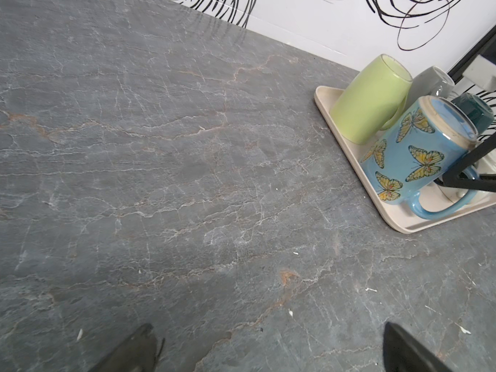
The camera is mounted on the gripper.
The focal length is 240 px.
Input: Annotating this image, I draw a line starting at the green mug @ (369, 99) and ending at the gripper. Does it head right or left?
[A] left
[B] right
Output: [A]
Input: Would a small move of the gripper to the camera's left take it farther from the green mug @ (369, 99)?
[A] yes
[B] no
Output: [A]
